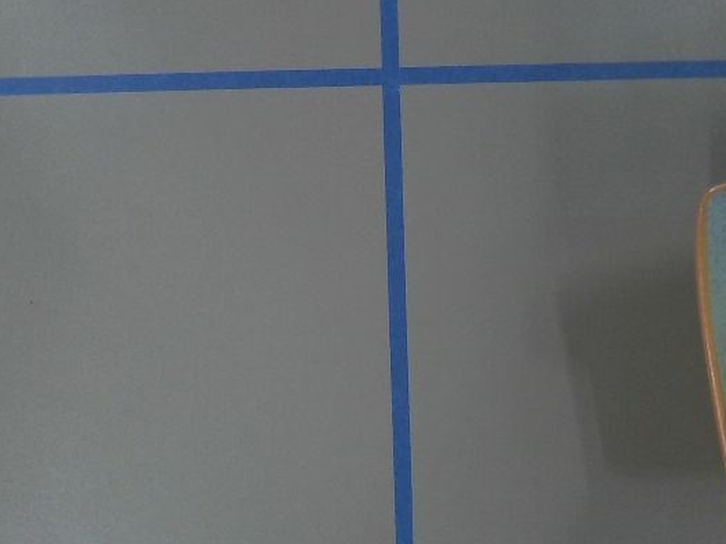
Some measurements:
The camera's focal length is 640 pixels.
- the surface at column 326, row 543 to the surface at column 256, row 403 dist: 90 millimeters.
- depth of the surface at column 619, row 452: 370 millimeters.
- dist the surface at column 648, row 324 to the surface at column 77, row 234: 331 millimeters.
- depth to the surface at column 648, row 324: 371 millimeters.
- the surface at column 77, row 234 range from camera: 360 millimeters.
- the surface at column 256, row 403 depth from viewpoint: 363 millimeters.
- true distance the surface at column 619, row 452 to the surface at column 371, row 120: 238 millimeters.
